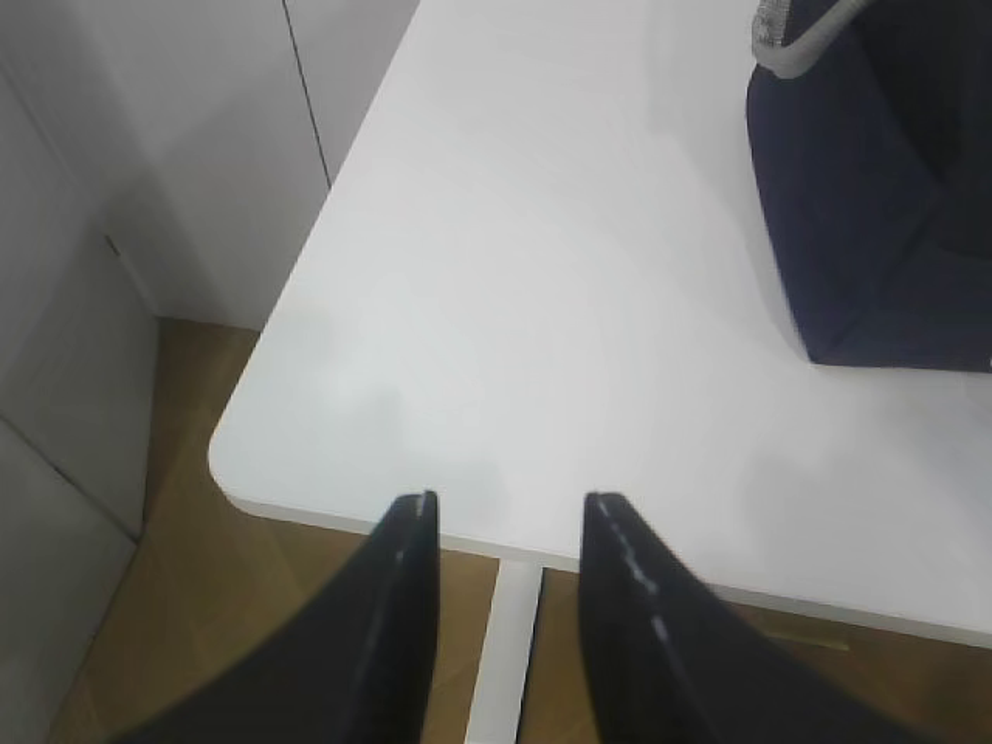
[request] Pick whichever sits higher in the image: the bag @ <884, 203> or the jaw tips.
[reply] In the image, the bag @ <884, 203> appears higher than the jaw tips.
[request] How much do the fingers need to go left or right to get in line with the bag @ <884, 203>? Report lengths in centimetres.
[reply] Roughly 15.2 centimetres to the right for the bag @ <884, 203>.
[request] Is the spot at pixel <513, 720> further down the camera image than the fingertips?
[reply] Yes.
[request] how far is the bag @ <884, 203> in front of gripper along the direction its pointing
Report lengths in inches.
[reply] It's 8.3 inches.
